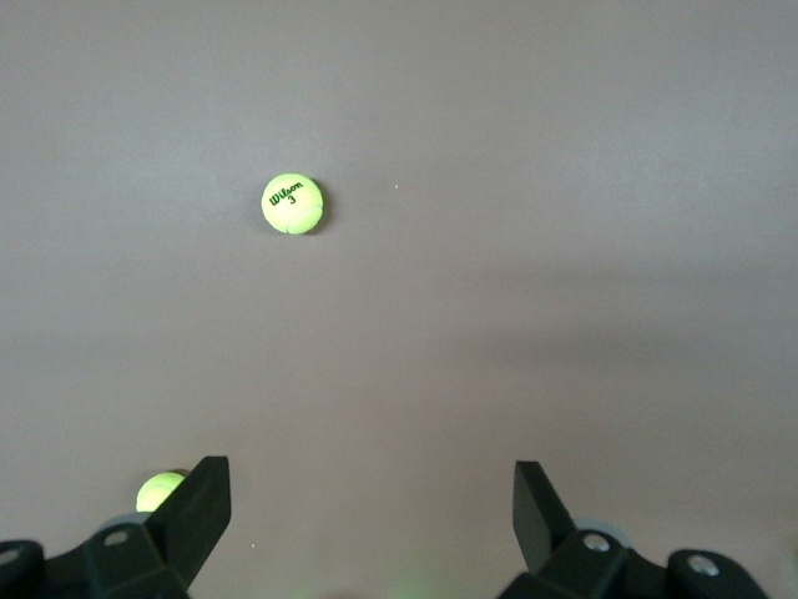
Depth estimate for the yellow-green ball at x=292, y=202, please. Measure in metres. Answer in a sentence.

Relative to the camera, the yellow-green ball at x=292, y=202 sits at a depth of 0.537 m.

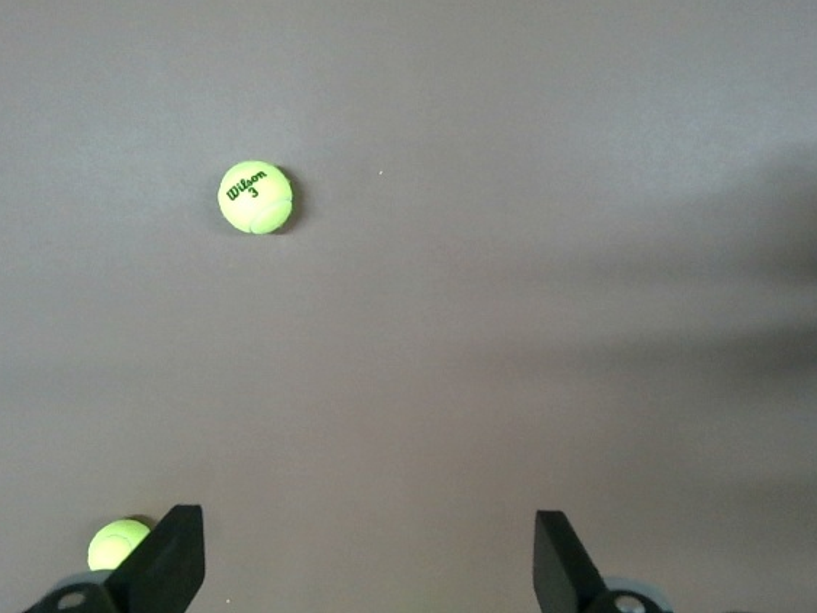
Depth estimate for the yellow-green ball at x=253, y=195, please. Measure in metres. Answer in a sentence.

Relative to the camera, the yellow-green ball at x=253, y=195 sits at a depth of 0.519 m.

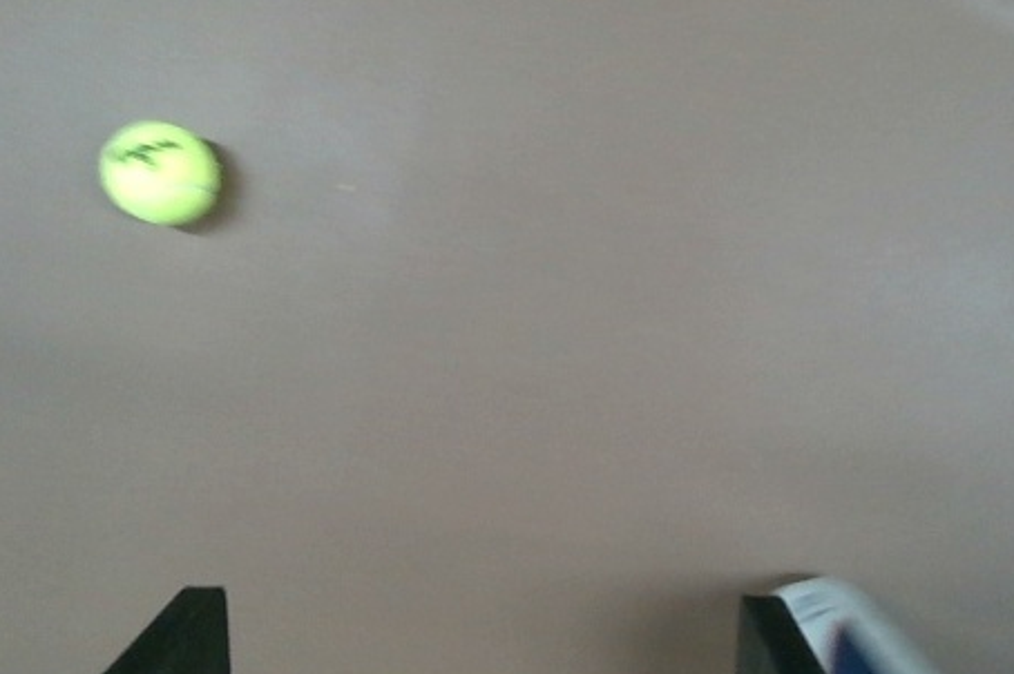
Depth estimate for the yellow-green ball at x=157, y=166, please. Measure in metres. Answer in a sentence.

Relative to the camera, the yellow-green ball at x=157, y=166 sits at a depth of 0.572 m.

